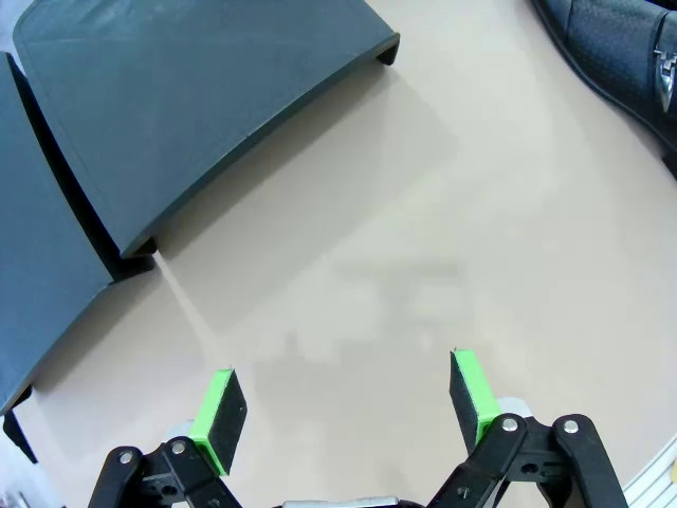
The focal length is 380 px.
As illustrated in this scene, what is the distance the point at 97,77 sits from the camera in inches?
7.76

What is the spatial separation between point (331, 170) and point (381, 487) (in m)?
0.22

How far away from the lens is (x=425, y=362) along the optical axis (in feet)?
0.77

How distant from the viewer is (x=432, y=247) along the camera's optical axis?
24.3 cm

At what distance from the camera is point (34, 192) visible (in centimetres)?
20.2

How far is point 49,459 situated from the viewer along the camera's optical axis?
0.28 metres

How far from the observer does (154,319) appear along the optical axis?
0.879 ft

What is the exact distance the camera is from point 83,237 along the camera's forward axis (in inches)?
8.09

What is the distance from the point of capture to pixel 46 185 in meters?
0.20

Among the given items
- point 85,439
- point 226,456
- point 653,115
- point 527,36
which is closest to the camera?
point 226,456

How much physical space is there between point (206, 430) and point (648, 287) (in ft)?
0.94

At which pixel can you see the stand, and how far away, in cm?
(190, 95), 20.0 cm

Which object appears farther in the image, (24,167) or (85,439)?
(85,439)

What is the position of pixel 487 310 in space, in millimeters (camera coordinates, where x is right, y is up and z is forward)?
(94, -33, 233)

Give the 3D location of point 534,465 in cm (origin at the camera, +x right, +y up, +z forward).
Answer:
(5.2, -5.5, 8.4)

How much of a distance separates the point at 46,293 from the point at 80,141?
0.11 m

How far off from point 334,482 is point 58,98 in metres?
0.33

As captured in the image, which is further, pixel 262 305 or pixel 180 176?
pixel 262 305
